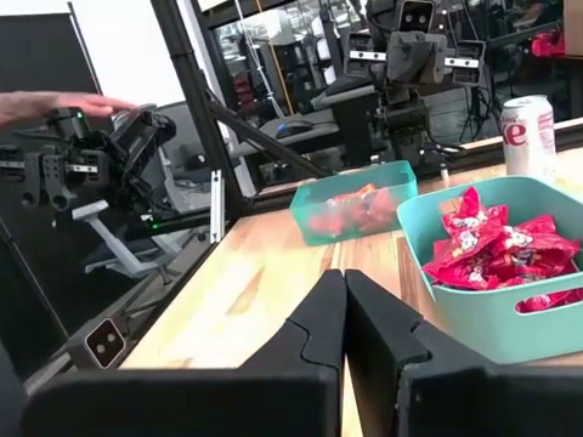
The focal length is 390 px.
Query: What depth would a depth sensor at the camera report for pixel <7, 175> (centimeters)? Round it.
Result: The distance from the camera to pixel <7, 175> is 70 cm.
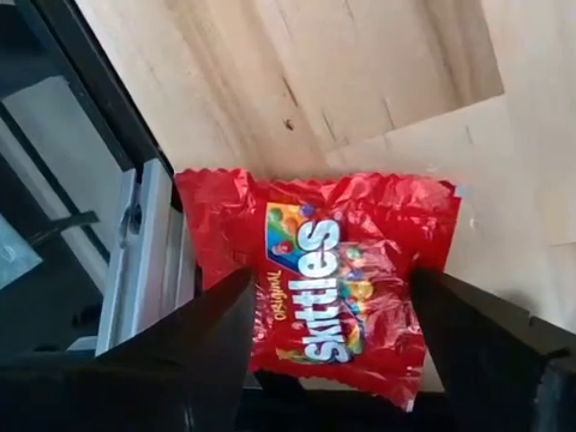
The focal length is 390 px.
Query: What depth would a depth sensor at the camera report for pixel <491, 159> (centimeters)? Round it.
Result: The distance from the camera to pixel <491, 159> is 8 cm.
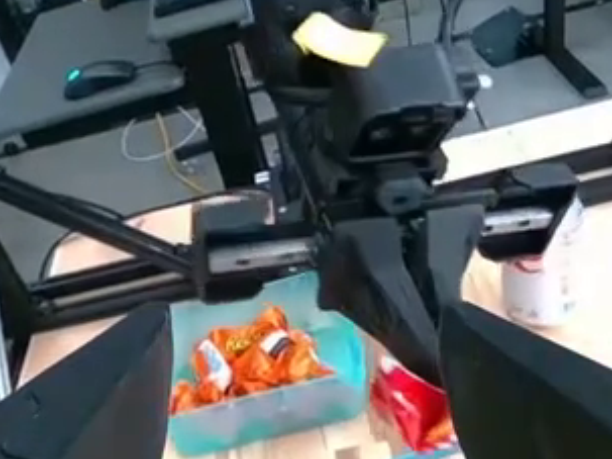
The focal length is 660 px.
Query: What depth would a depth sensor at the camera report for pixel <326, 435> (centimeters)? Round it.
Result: The distance from the camera to pixel <326, 435> is 55 cm.
